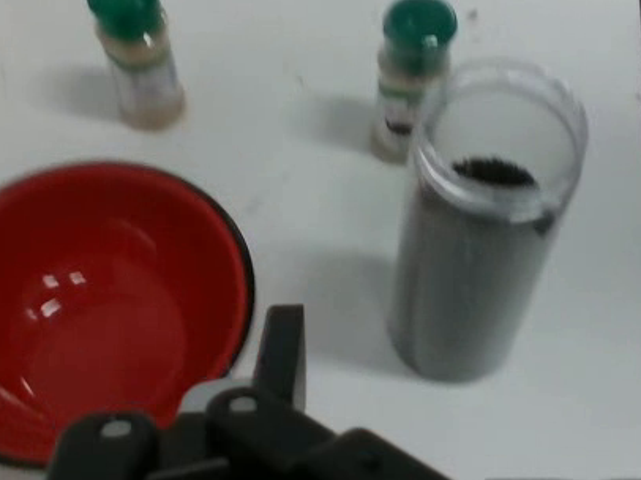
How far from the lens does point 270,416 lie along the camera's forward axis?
13.7 centimetres

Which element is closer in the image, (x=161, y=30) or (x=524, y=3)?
(x=161, y=30)

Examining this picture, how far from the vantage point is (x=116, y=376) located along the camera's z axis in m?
0.48

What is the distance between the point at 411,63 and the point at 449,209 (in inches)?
5.79

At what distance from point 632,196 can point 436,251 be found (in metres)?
0.20

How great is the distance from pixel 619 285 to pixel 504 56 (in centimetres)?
16.6

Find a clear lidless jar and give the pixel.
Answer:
[480,229]

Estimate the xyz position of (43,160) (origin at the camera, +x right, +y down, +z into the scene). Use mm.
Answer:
(-157, -45, 550)

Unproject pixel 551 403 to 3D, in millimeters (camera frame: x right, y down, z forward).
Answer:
(114, 81, 468)

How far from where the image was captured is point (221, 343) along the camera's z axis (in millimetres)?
437

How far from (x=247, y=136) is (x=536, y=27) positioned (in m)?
0.20

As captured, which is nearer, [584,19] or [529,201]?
[529,201]

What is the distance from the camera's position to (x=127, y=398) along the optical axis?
0.47 metres

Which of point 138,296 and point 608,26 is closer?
point 138,296

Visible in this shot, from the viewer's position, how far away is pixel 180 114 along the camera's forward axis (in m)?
0.56

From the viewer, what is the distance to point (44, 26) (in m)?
0.60

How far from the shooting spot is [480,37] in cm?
59.1

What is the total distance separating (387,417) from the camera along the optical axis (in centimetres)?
46.7
